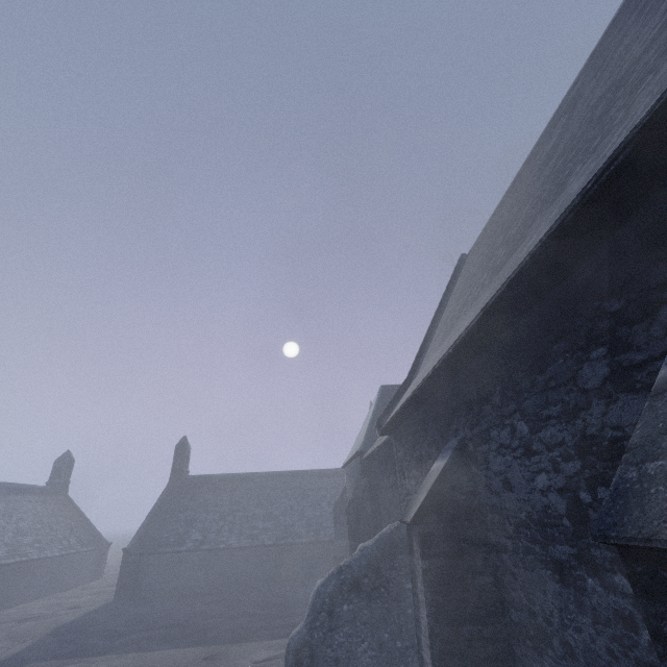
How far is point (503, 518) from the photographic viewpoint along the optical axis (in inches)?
169

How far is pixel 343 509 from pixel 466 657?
19266 millimetres

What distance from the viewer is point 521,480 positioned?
12.9 feet

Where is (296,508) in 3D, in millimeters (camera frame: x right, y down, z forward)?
(-3441, 16235, 31016)

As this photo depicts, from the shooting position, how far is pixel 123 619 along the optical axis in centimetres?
1973

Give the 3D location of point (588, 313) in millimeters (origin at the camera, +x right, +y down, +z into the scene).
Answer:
(2259, -180, 2957)

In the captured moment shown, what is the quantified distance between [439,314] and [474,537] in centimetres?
825

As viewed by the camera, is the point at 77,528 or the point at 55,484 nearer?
the point at 77,528

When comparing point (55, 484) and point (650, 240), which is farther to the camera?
point (55, 484)

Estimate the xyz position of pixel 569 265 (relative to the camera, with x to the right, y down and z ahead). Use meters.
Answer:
(2.24, -0.65, 3.16)

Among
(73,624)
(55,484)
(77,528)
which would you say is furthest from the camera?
(55,484)

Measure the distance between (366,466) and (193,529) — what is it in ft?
67.6

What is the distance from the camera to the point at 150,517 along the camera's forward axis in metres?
29.7

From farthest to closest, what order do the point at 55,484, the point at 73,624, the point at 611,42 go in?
the point at 55,484 → the point at 73,624 → the point at 611,42

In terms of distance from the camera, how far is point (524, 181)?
25.1ft

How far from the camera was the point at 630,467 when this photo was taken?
1.66 metres

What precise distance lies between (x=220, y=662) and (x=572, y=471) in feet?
54.6

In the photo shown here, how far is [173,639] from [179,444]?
72.7 feet

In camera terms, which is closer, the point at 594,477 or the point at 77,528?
the point at 594,477

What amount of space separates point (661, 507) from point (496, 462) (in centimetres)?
335

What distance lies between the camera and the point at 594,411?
9.54ft

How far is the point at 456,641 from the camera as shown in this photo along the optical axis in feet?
13.8

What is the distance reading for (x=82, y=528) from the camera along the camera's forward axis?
118 feet
